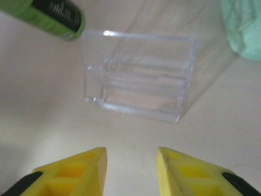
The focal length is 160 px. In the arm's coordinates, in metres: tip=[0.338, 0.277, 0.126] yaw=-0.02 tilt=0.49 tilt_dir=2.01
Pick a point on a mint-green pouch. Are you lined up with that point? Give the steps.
Mint-green pouch: pixel (242, 28)
Where the gripper would land: (152, 122)
Gap right in the picture ~ 0.081 m
Gap up in the picture ~ 0.092 m
Picture right, in the arm's axes = (cos(yaw), sin(yaw)) = (cos(-0.02), sin(-0.02)) = (1.000, -0.020)
Picture up, in the arm's axes = (-sin(yaw), cos(yaw)) = (0.020, 1.000)
Move = gap right * picture right + gap up * picture up = 0.081 * (1.000, -0.020) + 0.092 * (0.020, 1.000) = (0.083, 0.090) m
New position = tip + move = (0.338, 0.277) + (0.083, 0.090) = (0.421, 0.367) m
Distance to move = sqrt(0.083**2 + 0.090**2) = 0.122 m
Lined up (within 0.02 m)? 0.122 >= 0.02, so no
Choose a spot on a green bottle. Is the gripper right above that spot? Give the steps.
Green bottle: pixel (53, 16)
Where the gripper would land: (152, 122)
Gap right in the picture ~ -0.097 m
Gap up in the picture ~ 0.115 m
Picture right, in the arm's axes = (cos(yaw), sin(yaw)) = (cos(-0.02), sin(-0.02)) = (1.000, -0.020)
Picture up, in the arm's axes = (-sin(yaw), cos(yaw)) = (0.020, 1.000)
Move = gap right * picture right + gap up * picture up = -0.097 * (1.000, -0.020) + 0.115 * (0.020, 1.000) = (-0.095, 0.117) m
New position = tip + move = (0.338, 0.277) + (-0.095, 0.117) = (0.243, 0.394) m
Distance to move = sqrt((-0.095)**2 + 0.117**2) = 0.151 m
Lined up (within 0.02 m)? 0.151 >= 0.02, so no
